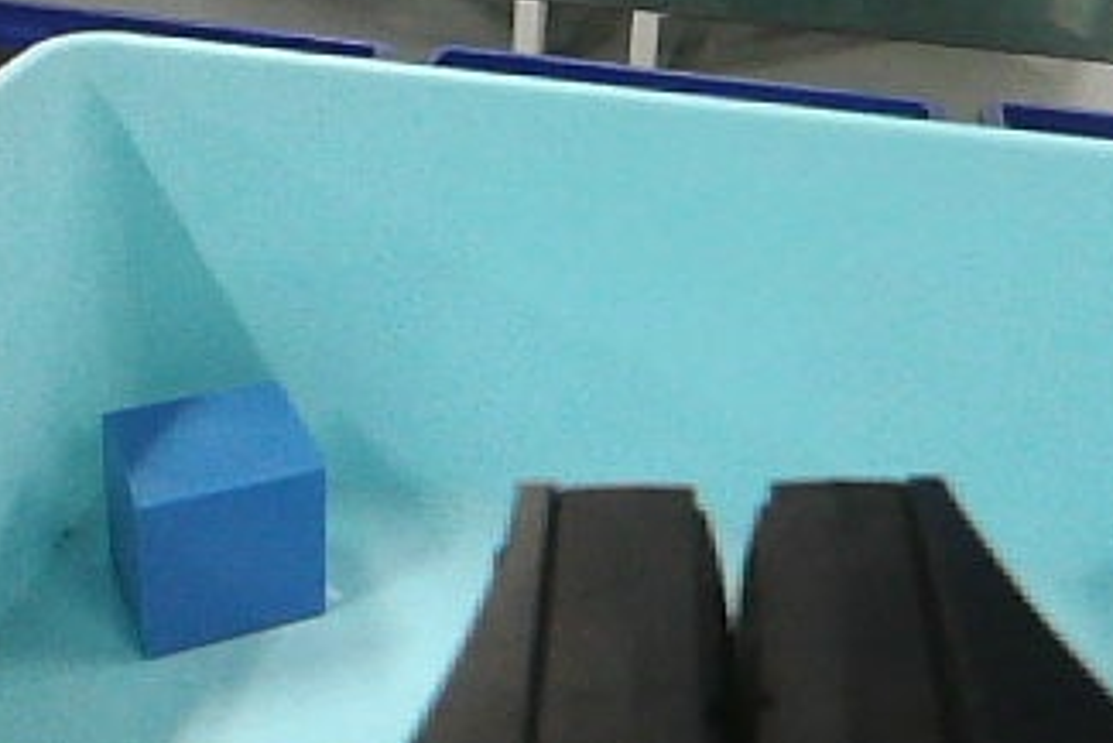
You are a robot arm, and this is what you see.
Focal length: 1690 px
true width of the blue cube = 3.9 cm.
